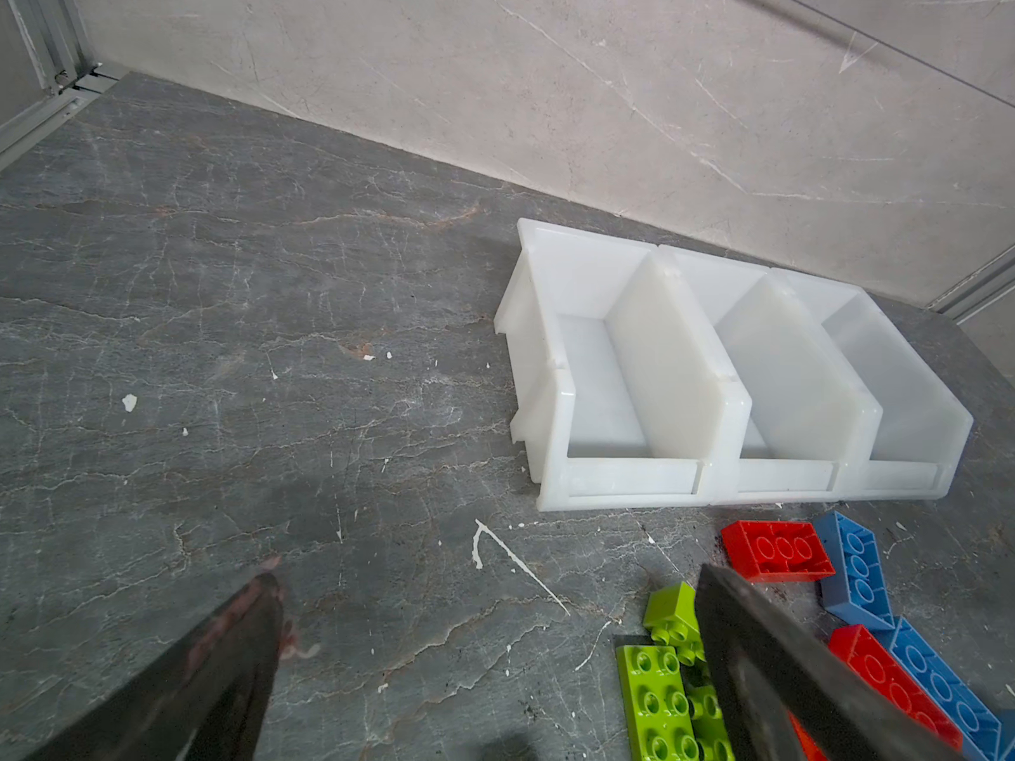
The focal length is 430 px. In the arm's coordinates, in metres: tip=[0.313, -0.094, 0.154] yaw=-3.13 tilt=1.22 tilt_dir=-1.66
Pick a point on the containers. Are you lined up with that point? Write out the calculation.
Containers: pixel (631, 487)
Going straight down, the gripper lands at: (405, 697)
Offset right in the image ≈ 0.116 m
Offset up in the image ≈ 0.093 m
Image right, in the arm's axes = (cos(yaw), sin(yaw)) = (cos(-3.13), sin(-3.13)) = (-1.000, -0.012)
Image up, in the arm's axes = (-sin(yaw), cos(yaw)) = (0.012, -1.000)
Move = offset right * image right + offset up * image up = 0.116 * (-1.000, -0.012) + 0.093 * (0.012, -1.000) = (-0.115, -0.094) m
Goal = tip + move = (0.313, -0.094) + (-0.115, -0.094) = (0.198, -0.188) m
Length of the move = sqrt((-0.115)^2 + (-0.094)^2) = 0.149 m
Lined up (within 0.02 m)? 0.149 >= 0.02, so no
